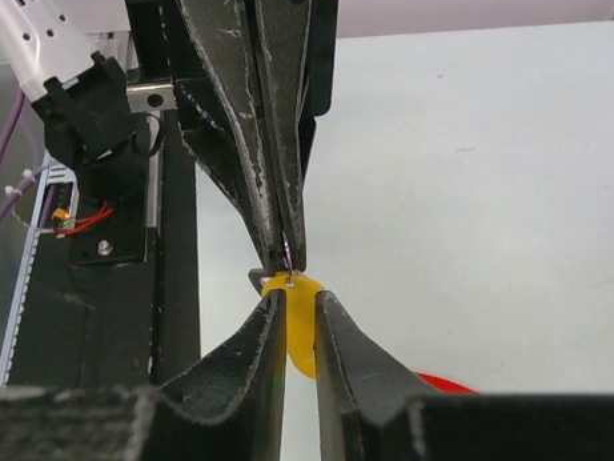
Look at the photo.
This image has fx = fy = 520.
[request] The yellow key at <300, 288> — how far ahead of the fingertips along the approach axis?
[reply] 0.6 cm
